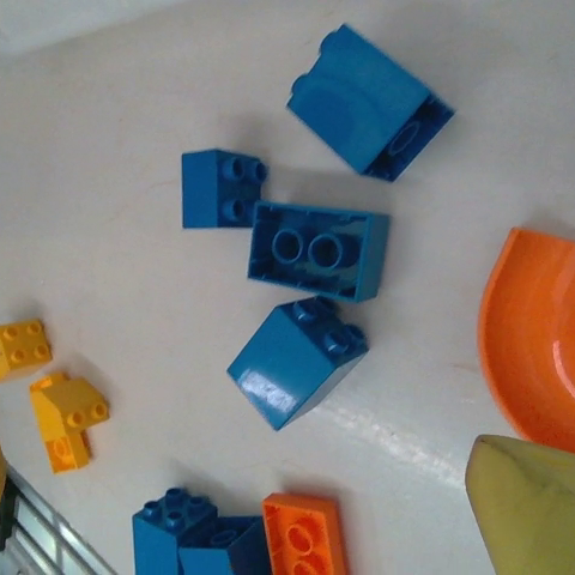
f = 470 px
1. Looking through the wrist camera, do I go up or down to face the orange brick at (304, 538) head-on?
Down, in its own frame.
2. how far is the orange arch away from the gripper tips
Close to 11 cm.
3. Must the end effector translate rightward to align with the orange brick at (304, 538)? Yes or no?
Yes.
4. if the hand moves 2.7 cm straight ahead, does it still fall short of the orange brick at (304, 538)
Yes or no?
Yes.
